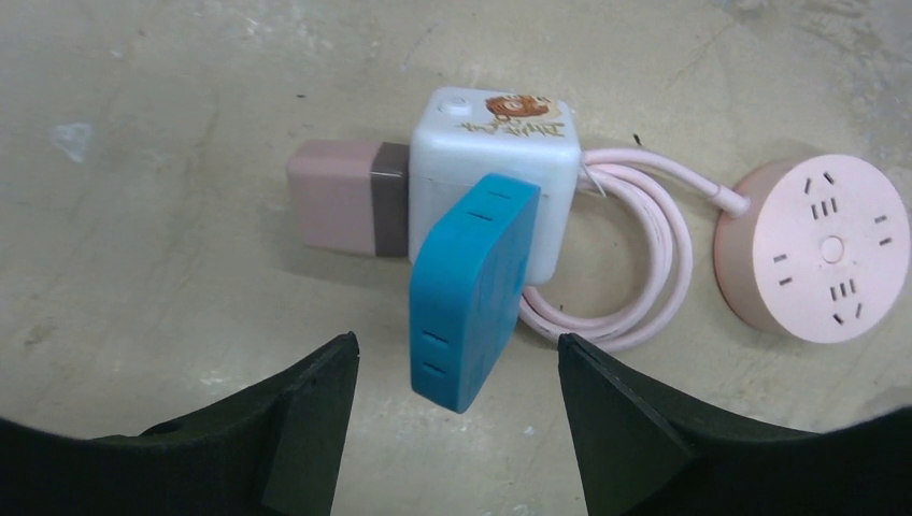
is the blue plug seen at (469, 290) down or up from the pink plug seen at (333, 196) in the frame Down.
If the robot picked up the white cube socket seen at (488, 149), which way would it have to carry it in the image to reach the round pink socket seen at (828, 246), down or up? Down.
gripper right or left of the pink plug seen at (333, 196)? Right.
